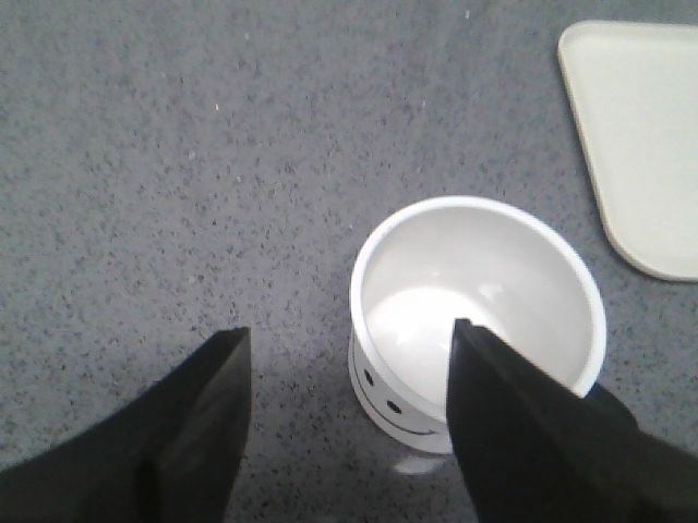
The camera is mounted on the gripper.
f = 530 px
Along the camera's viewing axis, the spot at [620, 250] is 30.2 cm out.
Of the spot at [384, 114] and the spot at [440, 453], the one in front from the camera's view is the spot at [440, 453].
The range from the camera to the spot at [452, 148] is 34.6 cm.
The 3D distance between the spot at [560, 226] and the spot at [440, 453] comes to 15.2 cm.
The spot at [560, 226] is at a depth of 31.9 cm.
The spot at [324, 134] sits 34.7 cm from the camera.
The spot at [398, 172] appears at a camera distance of 33.4 cm.
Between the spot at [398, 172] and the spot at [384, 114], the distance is 4.9 cm.
